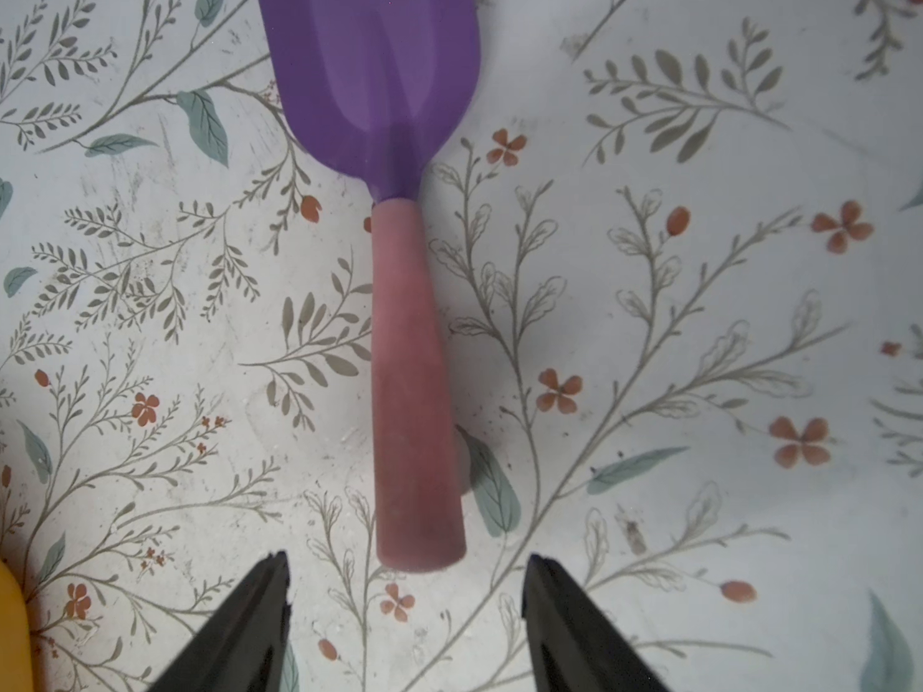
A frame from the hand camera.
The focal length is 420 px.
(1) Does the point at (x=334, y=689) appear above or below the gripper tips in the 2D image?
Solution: The point at (x=334, y=689) appears below the gripper tips in the 2D image.
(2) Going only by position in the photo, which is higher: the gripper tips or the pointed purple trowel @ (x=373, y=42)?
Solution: The pointed purple trowel @ (x=373, y=42) is higher in the photo.
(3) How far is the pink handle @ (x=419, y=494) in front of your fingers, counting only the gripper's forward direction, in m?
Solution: Still 0.023 meters.
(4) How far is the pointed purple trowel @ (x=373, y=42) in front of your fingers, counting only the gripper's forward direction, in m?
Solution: Still 0.107 meters.
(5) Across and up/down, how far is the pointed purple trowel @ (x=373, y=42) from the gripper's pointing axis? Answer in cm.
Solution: It's 1.4 centimeters left and 10.9 centimeters up.
